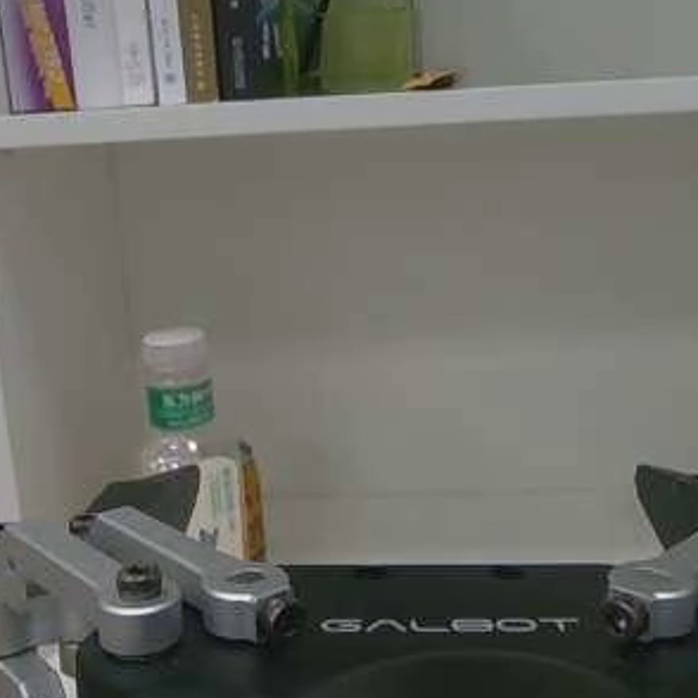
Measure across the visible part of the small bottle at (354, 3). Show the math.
Actual span ~ 8.7 cm
Opposite edges: (286, 3), (416, 3)
Apparent span = 416 - 286 = 130 px
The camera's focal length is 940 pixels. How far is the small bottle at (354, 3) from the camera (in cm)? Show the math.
Distance = focal length * actual span / apparent span = 940 * 8.7 / 130 = 62.9 cm
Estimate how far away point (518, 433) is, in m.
0.80
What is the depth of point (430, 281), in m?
0.77
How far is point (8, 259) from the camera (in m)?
0.58
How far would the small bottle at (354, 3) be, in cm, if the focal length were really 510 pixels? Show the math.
Distance = focal length * actual span / apparent span = 510 * 8.7 / 130 = 34.1 cm
